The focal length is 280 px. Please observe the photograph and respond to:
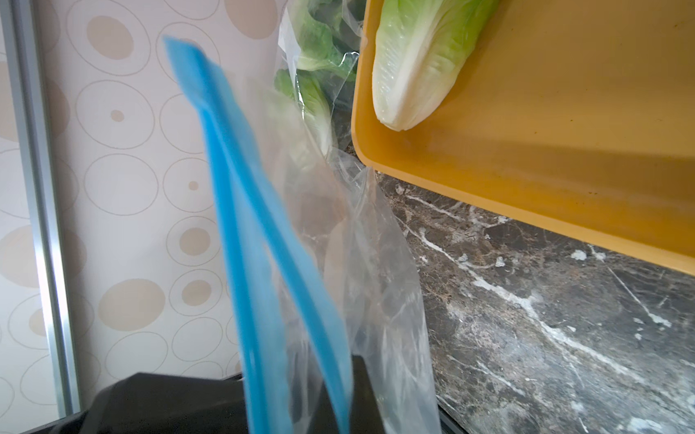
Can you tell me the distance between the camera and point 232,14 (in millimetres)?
528

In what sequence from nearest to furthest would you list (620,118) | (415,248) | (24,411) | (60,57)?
(620,118), (415,248), (60,57), (24,411)

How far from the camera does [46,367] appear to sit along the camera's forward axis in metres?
0.488

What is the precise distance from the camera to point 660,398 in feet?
0.624

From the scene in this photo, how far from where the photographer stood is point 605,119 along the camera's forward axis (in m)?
0.201

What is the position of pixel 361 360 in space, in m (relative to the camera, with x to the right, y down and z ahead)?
(0.005, 0.043, 0.089)

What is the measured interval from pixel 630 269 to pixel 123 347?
77.0 centimetres

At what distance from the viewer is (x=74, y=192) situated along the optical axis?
1.491ft

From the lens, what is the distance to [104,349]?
53.2cm

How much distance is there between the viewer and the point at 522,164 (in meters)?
0.247

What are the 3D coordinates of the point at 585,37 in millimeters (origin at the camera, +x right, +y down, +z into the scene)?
(179, -126, 207)

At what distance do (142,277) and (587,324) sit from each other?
677 millimetres

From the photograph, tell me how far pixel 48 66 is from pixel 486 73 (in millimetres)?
606

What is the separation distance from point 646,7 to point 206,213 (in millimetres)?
649

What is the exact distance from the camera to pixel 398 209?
0.380 meters

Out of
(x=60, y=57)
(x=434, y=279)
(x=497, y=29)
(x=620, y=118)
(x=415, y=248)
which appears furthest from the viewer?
(x=60, y=57)

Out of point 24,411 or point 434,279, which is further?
point 24,411

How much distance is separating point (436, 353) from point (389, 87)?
0.293 metres

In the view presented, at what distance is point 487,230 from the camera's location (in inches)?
11.06

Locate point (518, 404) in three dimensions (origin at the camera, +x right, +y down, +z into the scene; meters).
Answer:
(0.164, 0.168, 0.266)

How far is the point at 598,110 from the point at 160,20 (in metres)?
0.625

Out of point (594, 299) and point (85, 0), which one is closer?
point (594, 299)
